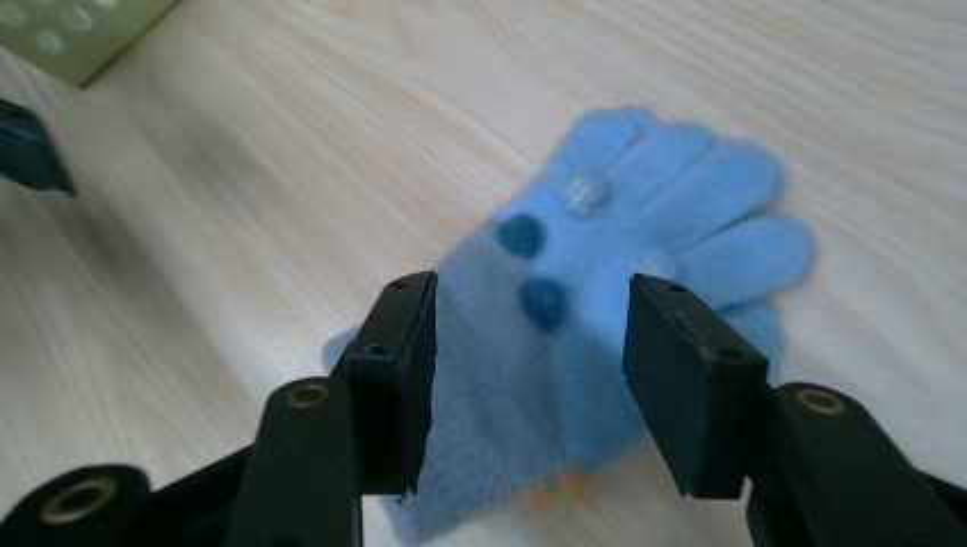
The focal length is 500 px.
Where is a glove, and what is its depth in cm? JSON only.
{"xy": [616, 249], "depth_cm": 14.3}
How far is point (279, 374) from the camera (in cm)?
16.9
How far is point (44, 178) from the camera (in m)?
0.143
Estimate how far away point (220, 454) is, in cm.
16.5
